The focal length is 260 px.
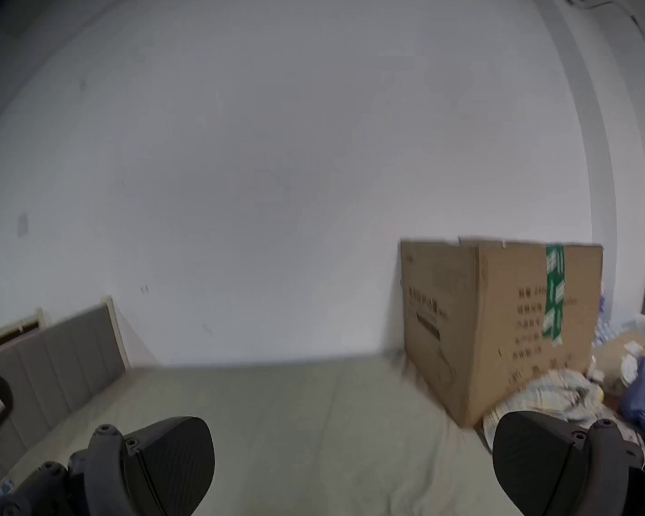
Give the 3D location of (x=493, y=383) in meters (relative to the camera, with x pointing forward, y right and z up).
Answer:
(0.507, 0.432, -0.315)

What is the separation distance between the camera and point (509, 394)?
506mm

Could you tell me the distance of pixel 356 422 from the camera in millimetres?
642

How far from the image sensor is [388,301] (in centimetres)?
112.8

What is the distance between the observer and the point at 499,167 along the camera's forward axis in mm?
1075

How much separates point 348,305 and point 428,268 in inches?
17.47

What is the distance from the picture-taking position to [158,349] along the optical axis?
3.730ft

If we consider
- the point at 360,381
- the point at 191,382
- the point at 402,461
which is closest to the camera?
the point at 402,461

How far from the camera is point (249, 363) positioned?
1123 millimetres

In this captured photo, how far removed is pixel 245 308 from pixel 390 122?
106.4cm

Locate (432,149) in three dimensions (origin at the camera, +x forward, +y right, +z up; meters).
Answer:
(1.071, 0.489, 0.518)

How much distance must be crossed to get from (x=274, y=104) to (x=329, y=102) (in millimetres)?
243

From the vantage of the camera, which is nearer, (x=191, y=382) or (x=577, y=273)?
(x=577, y=273)

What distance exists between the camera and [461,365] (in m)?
0.57

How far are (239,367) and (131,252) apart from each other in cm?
79.8

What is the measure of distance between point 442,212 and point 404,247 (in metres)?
0.27

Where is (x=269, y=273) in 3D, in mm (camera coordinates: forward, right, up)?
(1116, -230, -64)

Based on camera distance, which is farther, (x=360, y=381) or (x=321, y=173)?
(x=321, y=173)

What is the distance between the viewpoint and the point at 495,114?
3.433 ft

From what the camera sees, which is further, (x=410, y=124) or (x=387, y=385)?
(x=410, y=124)

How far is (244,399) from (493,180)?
148.3cm

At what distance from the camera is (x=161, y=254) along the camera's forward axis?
110.9 centimetres

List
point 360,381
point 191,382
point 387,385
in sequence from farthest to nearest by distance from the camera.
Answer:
point 191,382 > point 360,381 > point 387,385
